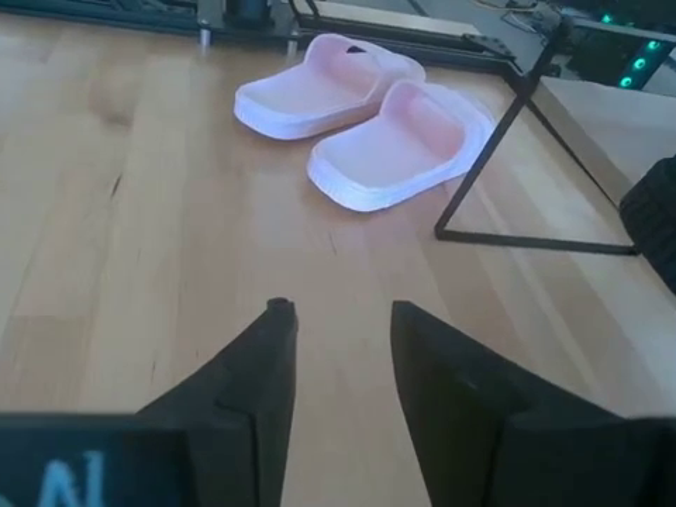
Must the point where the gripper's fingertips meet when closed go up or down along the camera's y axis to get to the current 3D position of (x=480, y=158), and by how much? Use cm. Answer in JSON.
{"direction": "up", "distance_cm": 9.0}

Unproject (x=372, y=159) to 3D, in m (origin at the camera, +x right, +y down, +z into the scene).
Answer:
(0.029, -0.080, 0.398)

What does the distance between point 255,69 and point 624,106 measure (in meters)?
0.369

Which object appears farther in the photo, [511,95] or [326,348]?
[511,95]

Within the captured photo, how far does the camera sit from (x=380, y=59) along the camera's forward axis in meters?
0.486

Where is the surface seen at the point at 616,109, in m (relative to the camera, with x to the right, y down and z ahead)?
(0.167, -0.087, 0.290)

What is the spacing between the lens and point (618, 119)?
28.0 centimetres

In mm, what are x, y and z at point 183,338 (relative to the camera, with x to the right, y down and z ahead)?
(-91, 50, 266)

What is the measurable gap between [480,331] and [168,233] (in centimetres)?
23.1

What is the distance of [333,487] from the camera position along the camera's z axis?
9.09 inches

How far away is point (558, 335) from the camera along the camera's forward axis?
345 mm

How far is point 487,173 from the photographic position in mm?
478

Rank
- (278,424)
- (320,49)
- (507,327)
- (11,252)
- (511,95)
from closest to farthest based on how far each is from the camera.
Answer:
(278,424)
(11,252)
(507,327)
(320,49)
(511,95)

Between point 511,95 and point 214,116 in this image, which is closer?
point 214,116

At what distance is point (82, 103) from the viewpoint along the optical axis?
39.9cm

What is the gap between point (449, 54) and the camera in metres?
0.648

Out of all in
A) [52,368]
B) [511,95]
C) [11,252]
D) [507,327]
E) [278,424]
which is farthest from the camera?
[511,95]

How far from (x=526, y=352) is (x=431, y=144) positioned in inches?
8.28

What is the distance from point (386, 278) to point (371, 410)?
106 millimetres

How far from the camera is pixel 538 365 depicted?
0.321 metres

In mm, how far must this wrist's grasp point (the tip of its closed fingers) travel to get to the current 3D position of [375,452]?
167

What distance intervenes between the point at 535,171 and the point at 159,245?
0.395 meters

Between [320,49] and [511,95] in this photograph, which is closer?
[320,49]

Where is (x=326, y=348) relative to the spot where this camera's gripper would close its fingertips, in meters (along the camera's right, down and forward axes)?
(-0.009, 0.041, 0.177)

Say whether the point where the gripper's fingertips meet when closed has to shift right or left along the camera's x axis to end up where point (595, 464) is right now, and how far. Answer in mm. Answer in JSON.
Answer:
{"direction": "right", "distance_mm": 23}

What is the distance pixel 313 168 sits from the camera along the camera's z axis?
37.6cm

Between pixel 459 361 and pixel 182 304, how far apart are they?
23.6cm
